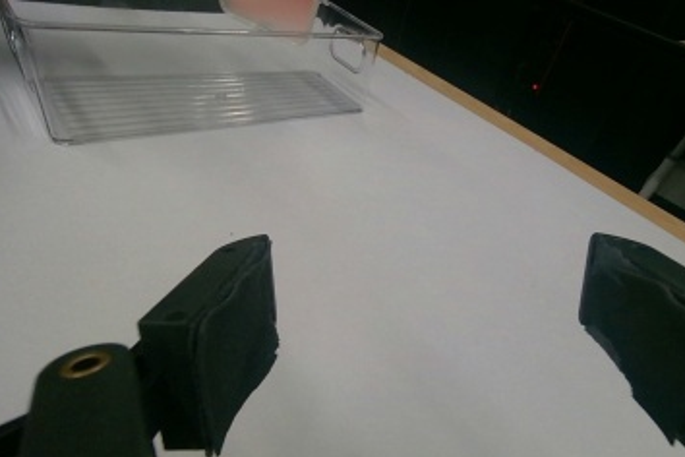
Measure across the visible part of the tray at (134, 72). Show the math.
Physical size ≈ 26.1 cm
Opposite edges: (21, 71), (368, 73)
Size in the image = √((368 - 21)² + (73 - 71)²) = 347 px
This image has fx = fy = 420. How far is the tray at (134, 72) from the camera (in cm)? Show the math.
Distance from the camera = focal length · physical size / size in the image = 420 · 26.1 / 347 = 31.6 cm
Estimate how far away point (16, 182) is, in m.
0.23
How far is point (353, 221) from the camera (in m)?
0.28
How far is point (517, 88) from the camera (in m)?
1.79
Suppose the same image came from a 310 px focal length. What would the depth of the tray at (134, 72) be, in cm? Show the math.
Distance from the camera = focal length · physical size / size in the image = 310 · 26.1 / 347 = 23.3 cm
